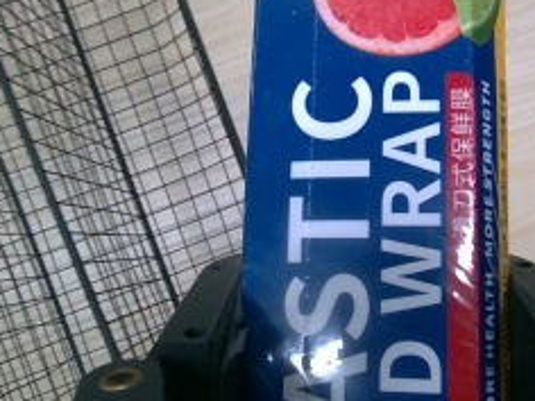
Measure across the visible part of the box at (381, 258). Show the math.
Actual size ~ 4.6 cm
Edges: (245, 258), (506, 258)
Size in the image = 506 - 245 = 261 px
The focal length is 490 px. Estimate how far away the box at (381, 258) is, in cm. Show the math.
Depth = focal length * actual size / size in the image = 490 * 4.6 / 261 = 8.6 cm
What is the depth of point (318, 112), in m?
0.089
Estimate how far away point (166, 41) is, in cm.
32.3
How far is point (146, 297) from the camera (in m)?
0.328
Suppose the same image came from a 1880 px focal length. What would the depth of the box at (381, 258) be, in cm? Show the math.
Depth = focal length * actual size / size in the image = 1880 * 4.6 / 261 = 33.1 cm
